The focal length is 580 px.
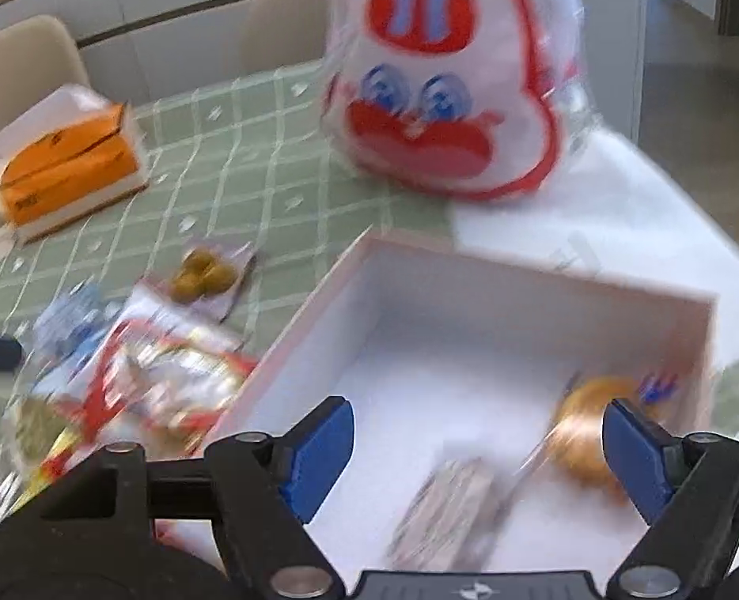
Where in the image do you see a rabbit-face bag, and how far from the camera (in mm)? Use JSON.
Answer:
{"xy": [460, 67], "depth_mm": 377}

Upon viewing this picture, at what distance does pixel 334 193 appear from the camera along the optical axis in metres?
0.49

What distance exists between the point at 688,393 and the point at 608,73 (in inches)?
52.39

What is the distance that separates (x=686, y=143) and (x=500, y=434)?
1.95 m

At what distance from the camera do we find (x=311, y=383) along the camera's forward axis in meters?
0.32

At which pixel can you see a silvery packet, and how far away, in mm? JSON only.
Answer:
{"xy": [457, 505], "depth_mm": 270}

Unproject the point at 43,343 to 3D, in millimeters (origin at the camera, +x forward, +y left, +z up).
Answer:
(413, 259, -36)

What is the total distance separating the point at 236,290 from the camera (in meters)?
0.43

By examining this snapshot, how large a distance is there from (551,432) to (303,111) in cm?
45.3

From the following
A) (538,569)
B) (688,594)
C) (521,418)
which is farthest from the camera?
(521,418)

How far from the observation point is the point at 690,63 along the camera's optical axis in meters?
2.26

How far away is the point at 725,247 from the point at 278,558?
372mm

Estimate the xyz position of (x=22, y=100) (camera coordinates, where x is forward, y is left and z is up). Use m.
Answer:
(1.198, 0.866, 0.458)

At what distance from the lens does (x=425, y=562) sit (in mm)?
251

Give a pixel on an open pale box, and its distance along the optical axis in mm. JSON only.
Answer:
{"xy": [547, 300], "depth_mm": 302}

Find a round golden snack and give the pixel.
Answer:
[592,430]

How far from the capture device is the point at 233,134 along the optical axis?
0.62m

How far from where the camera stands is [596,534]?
9.74 inches

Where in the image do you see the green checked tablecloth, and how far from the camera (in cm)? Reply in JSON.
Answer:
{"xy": [216, 161], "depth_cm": 57.9}

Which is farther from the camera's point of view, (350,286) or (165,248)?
(165,248)

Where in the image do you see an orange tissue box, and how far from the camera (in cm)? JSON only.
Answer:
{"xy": [68, 174], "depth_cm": 53.0}

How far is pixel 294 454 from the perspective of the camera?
9.9cm

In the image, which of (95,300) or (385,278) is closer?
(385,278)
